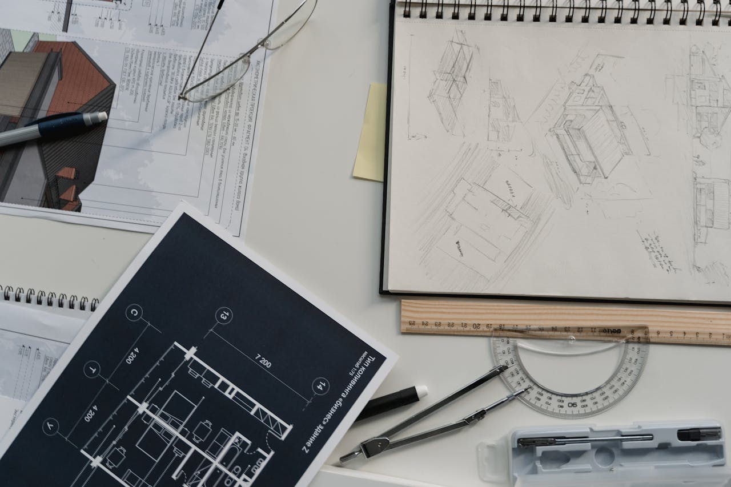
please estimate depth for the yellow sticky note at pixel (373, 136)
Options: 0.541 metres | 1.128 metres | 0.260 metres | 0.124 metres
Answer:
0.541 metres
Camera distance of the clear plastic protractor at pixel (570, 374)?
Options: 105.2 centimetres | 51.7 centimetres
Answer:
51.7 centimetres
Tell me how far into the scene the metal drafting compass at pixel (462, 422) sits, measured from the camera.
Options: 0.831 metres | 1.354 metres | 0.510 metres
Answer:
0.510 metres
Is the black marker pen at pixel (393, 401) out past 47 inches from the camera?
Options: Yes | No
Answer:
No
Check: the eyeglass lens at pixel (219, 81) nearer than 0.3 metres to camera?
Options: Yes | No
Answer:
No
